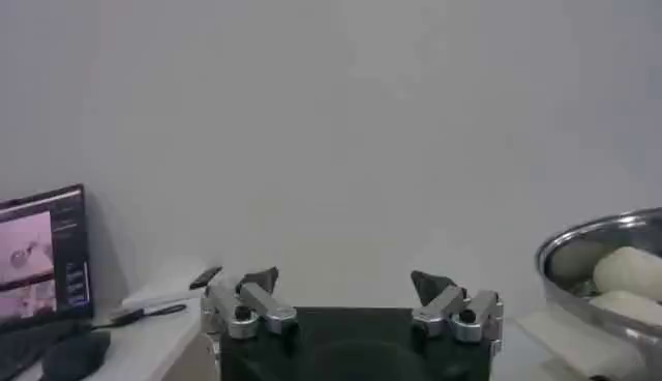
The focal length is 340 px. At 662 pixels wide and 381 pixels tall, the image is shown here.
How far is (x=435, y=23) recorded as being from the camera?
0.567 m

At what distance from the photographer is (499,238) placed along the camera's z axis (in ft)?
2.014

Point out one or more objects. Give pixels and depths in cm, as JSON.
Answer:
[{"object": "lit screen", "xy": [41, 254], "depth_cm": 64.1}]

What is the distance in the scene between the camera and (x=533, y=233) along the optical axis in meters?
0.606

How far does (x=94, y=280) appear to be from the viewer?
0.683 meters

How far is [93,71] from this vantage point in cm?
63.3

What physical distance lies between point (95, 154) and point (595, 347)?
0.788 metres

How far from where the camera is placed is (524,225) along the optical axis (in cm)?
60.5

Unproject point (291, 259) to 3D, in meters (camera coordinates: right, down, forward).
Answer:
(-0.072, 0.130, 0.652)

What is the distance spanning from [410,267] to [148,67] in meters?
0.609

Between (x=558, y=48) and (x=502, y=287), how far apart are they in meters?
0.420

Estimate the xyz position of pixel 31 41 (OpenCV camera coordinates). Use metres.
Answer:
(-0.554, -0.278, 0.634)

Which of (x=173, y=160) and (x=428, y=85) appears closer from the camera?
(x=428, y=85)

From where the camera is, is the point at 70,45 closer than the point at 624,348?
No

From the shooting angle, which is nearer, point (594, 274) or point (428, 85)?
point (594, 274)

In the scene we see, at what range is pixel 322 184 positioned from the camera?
2.057 feet

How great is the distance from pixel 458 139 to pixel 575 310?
0.354 meters

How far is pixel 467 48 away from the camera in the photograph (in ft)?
1.863
